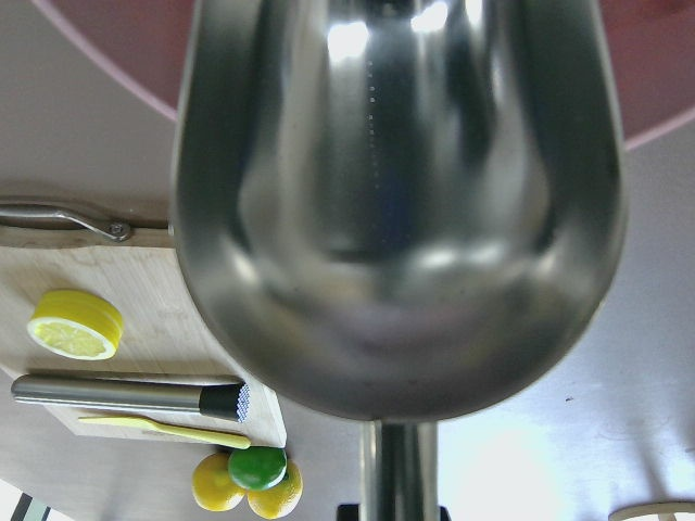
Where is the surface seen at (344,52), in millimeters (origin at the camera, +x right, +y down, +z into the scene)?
(-1, -60, 146)

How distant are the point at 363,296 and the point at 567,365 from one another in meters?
0.331

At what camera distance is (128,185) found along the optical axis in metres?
0.287

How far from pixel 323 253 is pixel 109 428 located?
505mm

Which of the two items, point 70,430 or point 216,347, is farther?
point 70,430

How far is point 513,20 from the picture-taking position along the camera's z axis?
138 millimetres

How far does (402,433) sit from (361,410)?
0.048ft

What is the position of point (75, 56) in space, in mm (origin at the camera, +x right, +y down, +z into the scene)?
(-125, -92, 229)

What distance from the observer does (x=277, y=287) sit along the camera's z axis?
5.46 inches

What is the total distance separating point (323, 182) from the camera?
138 millimetres

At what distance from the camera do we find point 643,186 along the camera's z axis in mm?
263

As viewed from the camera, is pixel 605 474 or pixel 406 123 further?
pixel 605 474

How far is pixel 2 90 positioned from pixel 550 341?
0.271 meters

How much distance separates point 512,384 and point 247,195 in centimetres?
9.5

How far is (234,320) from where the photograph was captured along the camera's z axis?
0.142m

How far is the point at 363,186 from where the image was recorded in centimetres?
13.8

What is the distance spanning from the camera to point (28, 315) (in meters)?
0.371

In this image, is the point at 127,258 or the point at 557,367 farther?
the point at 557,367

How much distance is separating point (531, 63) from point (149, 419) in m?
0.499

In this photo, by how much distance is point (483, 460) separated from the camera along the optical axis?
0.582 metres

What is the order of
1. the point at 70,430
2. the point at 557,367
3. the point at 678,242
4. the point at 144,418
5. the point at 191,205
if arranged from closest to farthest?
the point at 191,205, the point at 678,242, the point at 557,367, the point at 144,418, the point at 70,430

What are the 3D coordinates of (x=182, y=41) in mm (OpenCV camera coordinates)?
(-45, -59, 136)

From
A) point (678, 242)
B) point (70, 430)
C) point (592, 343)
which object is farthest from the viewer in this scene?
point (70, 430)
